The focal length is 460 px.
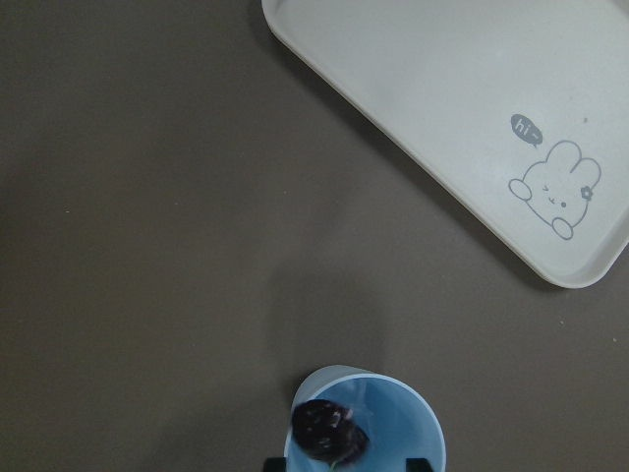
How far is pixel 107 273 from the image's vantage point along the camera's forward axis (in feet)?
0.94

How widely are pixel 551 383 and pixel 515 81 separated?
0.710 ft

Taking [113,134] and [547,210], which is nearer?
[113,134]

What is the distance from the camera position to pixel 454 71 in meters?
0.33

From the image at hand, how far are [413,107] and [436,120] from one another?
0.062 ft

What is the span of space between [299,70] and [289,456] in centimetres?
24.3

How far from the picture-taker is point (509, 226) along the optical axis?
32.1cm

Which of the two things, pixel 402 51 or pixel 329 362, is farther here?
pixel 402 51

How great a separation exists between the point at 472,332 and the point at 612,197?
0.15 m

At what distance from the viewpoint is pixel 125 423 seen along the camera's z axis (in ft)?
0.91

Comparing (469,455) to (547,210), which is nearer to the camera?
(469,455)

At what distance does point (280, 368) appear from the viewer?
293mm

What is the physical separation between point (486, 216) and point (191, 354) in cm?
21.9

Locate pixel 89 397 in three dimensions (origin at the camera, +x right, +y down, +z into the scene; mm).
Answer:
(-137, 97, 277)

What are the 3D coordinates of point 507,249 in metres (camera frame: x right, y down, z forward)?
(0.135, 0.007, 0.321)

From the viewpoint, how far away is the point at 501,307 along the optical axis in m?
0.32

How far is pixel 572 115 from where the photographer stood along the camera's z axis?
0.34 m

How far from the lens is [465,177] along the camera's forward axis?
1.051 ft

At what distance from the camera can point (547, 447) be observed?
1.018 feet

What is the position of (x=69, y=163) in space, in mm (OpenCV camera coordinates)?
(-156, -48, 289)

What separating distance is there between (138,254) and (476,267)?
225 mm
